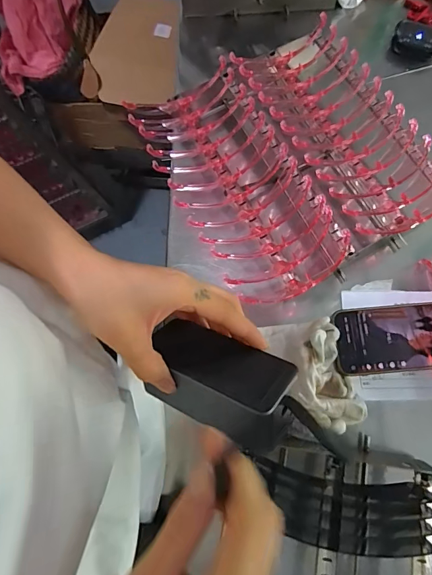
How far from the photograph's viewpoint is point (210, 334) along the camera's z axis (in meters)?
0.341

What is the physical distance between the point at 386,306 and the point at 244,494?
32.0 centimetres

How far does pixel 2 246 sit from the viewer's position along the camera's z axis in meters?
0.325

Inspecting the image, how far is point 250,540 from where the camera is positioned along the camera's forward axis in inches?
7.75

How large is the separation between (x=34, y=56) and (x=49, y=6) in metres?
0.112

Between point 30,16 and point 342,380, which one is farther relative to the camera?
point 30,16

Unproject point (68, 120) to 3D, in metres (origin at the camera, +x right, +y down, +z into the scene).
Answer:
(-0.358, -0.427, 0.950)

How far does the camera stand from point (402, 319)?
1.429 feet

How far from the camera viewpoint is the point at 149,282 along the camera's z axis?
29.2cm

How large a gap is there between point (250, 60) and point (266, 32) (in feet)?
0.700

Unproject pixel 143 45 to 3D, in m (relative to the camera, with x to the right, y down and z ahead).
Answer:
(-0.158, -0.551, 0.811)

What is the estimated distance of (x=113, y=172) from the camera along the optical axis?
131.7 centimetres

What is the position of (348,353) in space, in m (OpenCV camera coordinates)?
(0.159, 0.074, 0.437)

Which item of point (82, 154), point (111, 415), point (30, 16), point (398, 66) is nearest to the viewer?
point (111, 415)

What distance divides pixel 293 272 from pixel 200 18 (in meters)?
0.478

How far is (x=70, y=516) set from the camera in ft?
0.855

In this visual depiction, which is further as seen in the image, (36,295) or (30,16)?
(30,16)

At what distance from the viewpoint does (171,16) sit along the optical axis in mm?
833

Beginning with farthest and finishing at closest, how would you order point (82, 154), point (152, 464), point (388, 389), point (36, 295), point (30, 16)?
point (82, 154), point (30, 16), point (388, 389), point (152, 464), point (36, 295)

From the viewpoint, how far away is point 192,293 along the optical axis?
0.293 metres

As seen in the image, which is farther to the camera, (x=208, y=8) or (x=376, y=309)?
(x=208, y=8)

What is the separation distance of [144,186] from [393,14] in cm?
98.7

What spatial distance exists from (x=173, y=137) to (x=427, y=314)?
372 mm
